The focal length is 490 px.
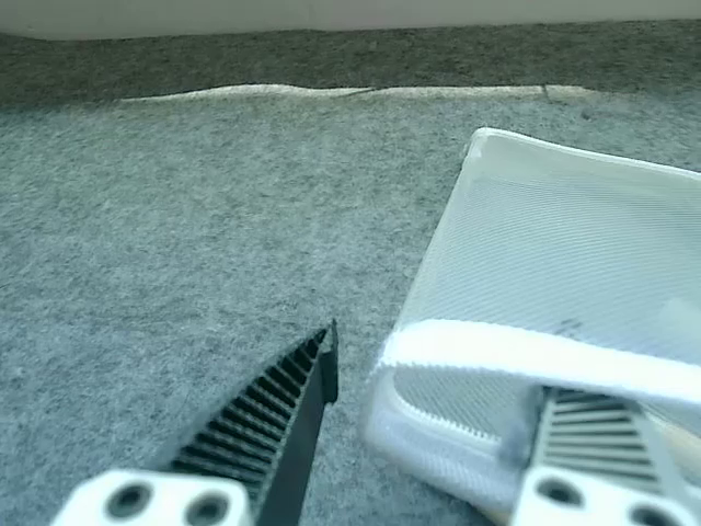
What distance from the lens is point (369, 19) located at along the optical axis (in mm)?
403

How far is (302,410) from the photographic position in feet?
0.344

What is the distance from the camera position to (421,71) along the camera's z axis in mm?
359

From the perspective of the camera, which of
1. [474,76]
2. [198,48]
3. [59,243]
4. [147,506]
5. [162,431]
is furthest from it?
[198,48]

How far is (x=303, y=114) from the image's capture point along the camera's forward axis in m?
0.336

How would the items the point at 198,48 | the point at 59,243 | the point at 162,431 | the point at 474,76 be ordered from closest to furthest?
the point at 162,431 → the point at 59,243 → the point at 474,76 → the point at 198,48

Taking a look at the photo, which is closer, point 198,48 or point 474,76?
point 474,76

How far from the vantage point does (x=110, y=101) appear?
36.3 centimetres

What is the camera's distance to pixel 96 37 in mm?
438

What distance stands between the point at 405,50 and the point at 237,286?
0.240 meters

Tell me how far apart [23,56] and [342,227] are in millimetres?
349

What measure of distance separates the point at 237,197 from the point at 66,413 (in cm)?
13.9

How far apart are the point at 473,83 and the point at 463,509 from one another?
0.274 meters

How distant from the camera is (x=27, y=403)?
21.2 centimetres

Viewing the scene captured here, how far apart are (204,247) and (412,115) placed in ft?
0.527

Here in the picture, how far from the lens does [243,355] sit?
220mm

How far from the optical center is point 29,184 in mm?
306

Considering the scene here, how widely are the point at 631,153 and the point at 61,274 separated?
32.1cm

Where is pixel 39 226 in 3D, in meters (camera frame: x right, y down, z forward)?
(-0.177, -0.021, 0.282)

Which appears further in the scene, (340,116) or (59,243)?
(340,116)

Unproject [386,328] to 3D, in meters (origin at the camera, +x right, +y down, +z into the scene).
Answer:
(0.015, 0.029, 0.225)

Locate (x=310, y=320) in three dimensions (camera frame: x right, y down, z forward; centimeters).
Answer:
(-2.0, 2.7, 23.0)

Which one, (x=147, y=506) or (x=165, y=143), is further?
(x=165, y=143)
